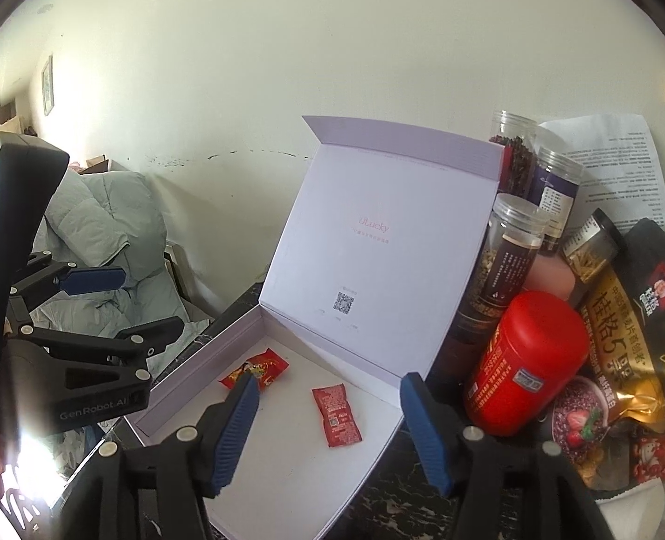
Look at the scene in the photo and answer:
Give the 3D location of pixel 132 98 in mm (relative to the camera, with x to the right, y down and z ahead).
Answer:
(-576, -528, 575)

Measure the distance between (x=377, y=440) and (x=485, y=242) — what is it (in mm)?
234

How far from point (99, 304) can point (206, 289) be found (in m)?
0.35

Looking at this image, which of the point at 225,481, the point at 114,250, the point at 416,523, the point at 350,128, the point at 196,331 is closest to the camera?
the point at 225,481

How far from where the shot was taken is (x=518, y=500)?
0.18 metres

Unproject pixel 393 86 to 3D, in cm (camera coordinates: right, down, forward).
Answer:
(8.6, -26.3, 34.2)

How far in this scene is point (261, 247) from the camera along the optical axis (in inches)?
24.85

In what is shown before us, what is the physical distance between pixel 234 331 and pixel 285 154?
324mm

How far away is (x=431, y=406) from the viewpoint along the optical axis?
0.09 meters

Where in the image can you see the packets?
(255, 369)

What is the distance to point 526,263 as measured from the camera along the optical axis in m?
0.23

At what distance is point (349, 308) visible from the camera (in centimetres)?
30.5

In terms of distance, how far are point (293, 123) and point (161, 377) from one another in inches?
17.63

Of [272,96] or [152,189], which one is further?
[152,189]

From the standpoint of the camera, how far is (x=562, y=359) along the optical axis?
18.1 centimetres

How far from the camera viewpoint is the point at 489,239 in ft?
0.81

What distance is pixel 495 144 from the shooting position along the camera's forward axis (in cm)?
20.7

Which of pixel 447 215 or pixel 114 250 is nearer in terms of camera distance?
pixel 447 215
